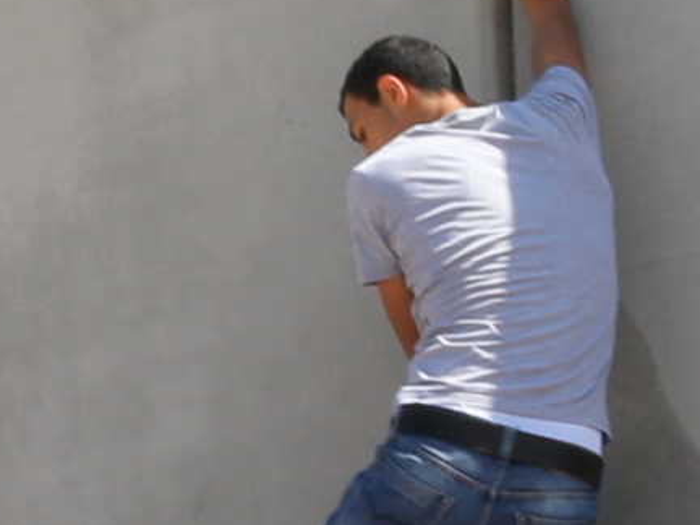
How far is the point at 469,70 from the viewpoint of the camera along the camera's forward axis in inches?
174

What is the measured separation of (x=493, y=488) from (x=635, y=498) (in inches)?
17.8

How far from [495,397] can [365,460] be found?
2.25 feet

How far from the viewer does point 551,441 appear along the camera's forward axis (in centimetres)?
377

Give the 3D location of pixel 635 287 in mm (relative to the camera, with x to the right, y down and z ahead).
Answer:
(513, 45, 4168)

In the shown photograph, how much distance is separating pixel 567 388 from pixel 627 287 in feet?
1.35

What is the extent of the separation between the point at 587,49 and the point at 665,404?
2.33 feet

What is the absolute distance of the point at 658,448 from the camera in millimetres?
4066

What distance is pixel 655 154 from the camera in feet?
13.8

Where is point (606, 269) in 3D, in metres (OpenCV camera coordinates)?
(0.44, 0.01, 3.97)

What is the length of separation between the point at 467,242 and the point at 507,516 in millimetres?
475

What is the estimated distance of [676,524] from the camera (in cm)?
401

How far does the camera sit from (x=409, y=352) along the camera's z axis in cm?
409

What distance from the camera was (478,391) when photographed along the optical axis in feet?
12.3

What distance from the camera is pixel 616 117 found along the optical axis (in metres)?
4.28

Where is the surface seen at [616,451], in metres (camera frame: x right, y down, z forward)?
(0.47, 0.34, 4.12)

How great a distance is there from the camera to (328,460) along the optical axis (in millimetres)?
4462
